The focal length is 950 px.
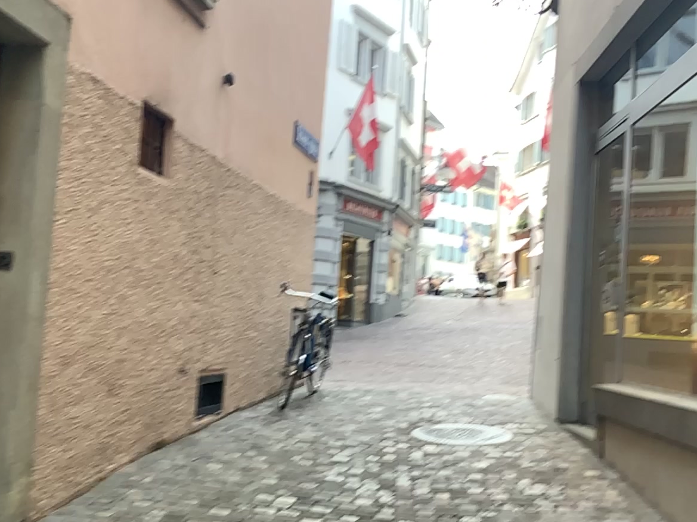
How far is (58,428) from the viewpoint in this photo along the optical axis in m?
4.48

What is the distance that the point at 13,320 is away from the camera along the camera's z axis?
4105 mm

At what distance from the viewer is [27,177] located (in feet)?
13.9

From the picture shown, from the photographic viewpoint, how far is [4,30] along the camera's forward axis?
4091 millimetres
